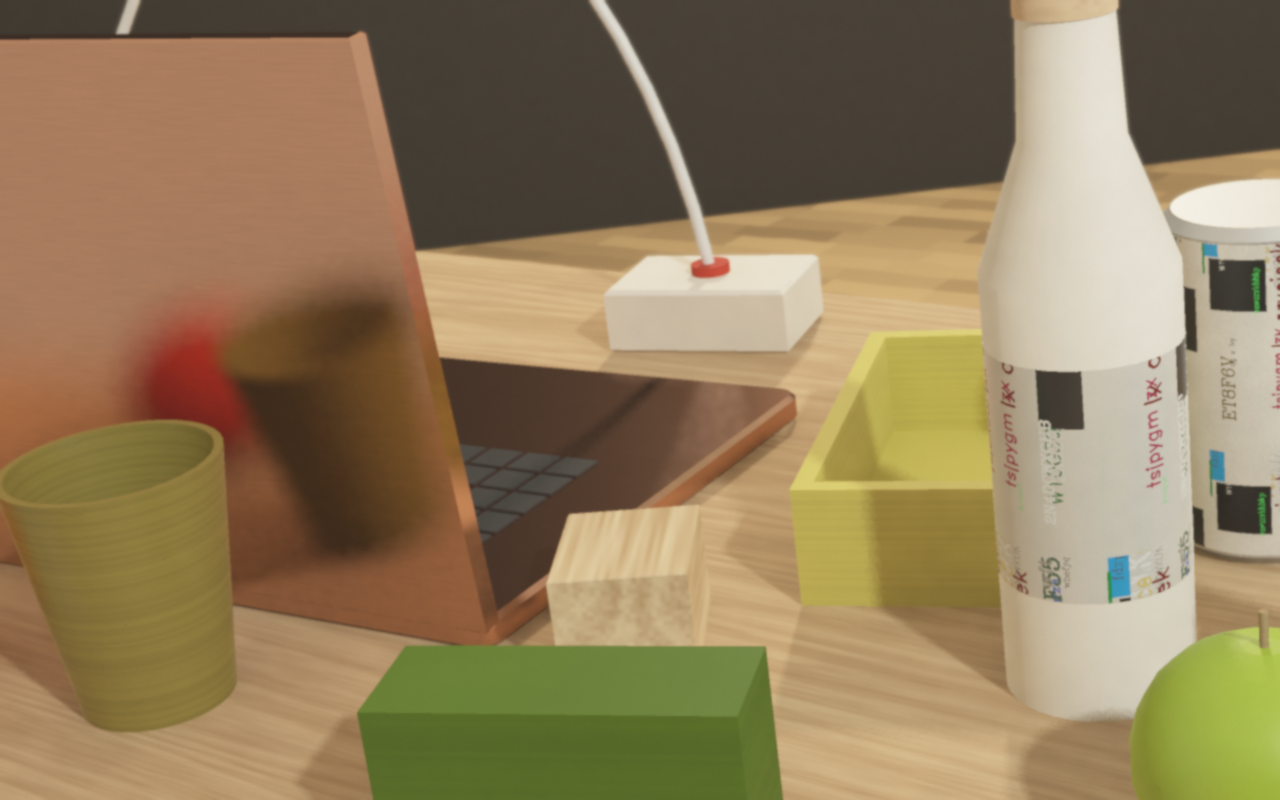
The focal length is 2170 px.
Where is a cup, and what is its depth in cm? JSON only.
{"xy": [131, 567], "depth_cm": 71.3}
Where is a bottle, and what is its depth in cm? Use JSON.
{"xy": [1084, 384], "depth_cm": 63.1}
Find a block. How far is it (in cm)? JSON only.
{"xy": [631, 579], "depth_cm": 72.0}
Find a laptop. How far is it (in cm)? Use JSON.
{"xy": [304, 335], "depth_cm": 74.2}
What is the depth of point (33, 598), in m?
0.86
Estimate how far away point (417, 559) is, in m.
0.76
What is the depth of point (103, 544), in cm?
70.7
